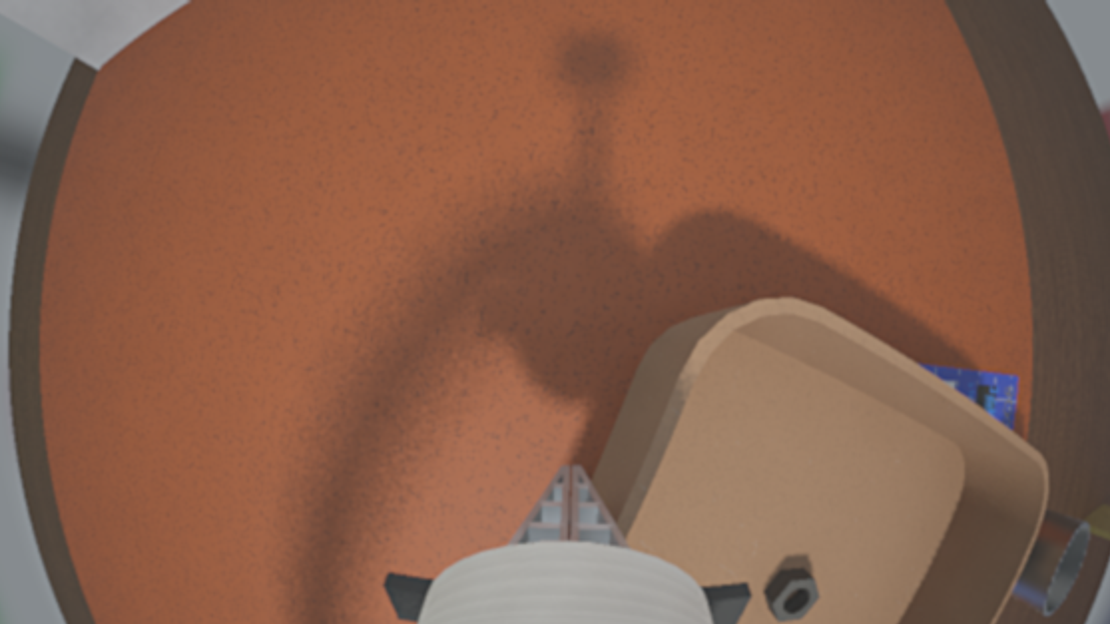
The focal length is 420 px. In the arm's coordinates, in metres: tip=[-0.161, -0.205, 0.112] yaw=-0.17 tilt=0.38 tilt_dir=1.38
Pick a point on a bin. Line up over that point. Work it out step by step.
Bin: at (824, 505)
Going straight down, the gripper lands at: (570, 436)
Offset right in the picture ≈ 0.164 m
Offset up in the picture ≈ -0.047 m
Picture right, in the arm's axes = (cos(yaw), sin(yaw)) = (cos(-0.17), sin(-0.17)) = (0.986, -0.169)
Picture up, in the arm's axes = (-sin(yaw), cos(yaw)) = (0.169, 0.986)
Move = offset right * picture right + offset up * picture up = 0.164 * (0.986, -0.169) + (-0.047) * (0.169, 0.986) = (0.154, -0.074) m
Goal = tip + move = (-0.161, -0.205) + (0.154, -0.074) = (-0.007, -0.279) m
Distance to move = sqrt(0.154^2 + (-0.074)^2) = 0.171 m
Lined up before moving (within 0.02 m)? 0.171 >= 0.02, so no
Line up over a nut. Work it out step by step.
Nut: at (796, 601)
Going straight down, the gripper lands at: (570, 436)
Offset right in the picture ≈ 0.154 m
Offset up in the picture ≈ -0.115 m
Picture right, in the arm's axes = (cos(yaw), sin(yaw)) = (cos(-0.17), sin(-0.17)) = (0.986, -0.169)
Picture up, in the arm's axes = (-sin(yaw), cos(yaw)) = (0.169, 0.986)
Move = offset right * picture right + offset up * picture up = 0.154 * (0.986, -0.169) + (-0.115) * (0.169, 0.986) = (0.132, -0.139) m
Goal = tip + move = (-0.161, -0.205) + (0.132, -0.139) = (-0.029, -0.344) m
Distance to move = sqrt(0.132^2 + (-0.139)^2) = 0.192 m
Lined up before moving (within 0.02 m)? 0.192 >= 0.02, so no
